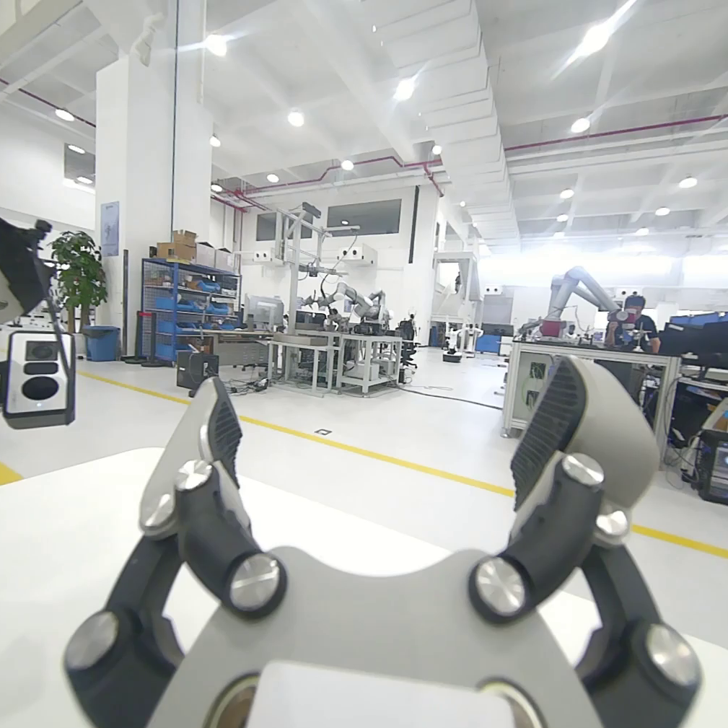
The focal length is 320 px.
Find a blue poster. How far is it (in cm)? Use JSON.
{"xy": [110, 210], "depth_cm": 432.2}
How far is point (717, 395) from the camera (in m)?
2.378
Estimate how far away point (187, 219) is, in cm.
485.1
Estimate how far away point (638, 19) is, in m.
3.328
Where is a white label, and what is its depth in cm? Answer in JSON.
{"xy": [309, 713], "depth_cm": 4.2}
